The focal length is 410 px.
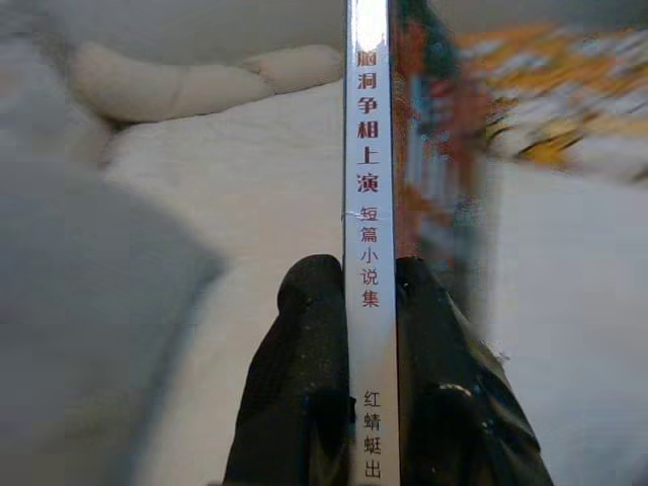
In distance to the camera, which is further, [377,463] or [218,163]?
[218,163]

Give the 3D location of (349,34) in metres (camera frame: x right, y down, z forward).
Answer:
(0.005, -0.049, 0.096)

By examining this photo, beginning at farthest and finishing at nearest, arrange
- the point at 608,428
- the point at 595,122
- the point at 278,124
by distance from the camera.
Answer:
the point at 278,124 > the point at 595,122 > the point at 608,428

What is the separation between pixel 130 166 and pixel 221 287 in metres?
0.542

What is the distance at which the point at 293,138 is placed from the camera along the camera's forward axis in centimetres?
87.2

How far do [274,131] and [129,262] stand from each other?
0.605m

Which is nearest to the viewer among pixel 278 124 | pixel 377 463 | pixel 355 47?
pixel 377 463

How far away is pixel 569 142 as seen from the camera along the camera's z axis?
58.5 centimetres

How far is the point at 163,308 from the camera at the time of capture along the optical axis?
1.336 feet

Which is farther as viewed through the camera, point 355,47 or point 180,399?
point 180,399

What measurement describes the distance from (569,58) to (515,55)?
138 millimetres

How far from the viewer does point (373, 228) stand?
83 millimetres

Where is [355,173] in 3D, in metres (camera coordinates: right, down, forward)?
(0.006, -0.015, 0.087)

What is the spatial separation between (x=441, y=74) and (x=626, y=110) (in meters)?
0.733

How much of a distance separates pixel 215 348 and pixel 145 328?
67 mm

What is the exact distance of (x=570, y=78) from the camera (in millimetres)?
881

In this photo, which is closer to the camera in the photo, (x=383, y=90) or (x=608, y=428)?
(x=383, y=90)

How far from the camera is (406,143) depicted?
0.132 m

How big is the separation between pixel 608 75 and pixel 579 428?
32.57 inches

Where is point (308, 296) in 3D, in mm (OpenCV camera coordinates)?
(-4, 10, 78)

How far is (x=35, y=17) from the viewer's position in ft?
3.108

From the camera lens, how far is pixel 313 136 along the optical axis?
867mm

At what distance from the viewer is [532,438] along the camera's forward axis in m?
0.062
